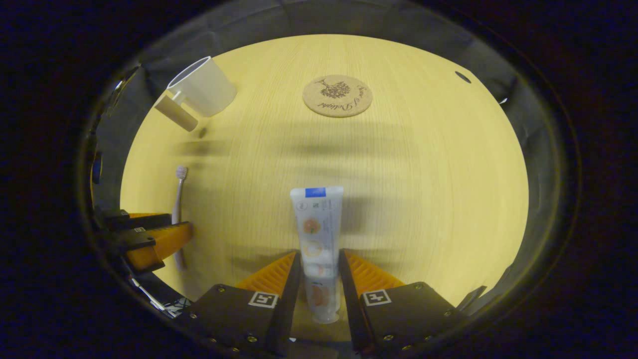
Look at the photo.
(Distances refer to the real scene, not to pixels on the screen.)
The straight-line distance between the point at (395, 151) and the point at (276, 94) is 174 millimetres.
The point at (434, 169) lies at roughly 146 millimetres from the camera.
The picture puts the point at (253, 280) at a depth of 85 millimetres.
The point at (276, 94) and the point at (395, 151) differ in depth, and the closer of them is the point at (395, 151).
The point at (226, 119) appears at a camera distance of 182 millimetres.
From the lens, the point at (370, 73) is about 182 millimetres away.
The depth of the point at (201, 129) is 184 millimetres.
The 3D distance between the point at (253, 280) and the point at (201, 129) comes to 240 millimetres.
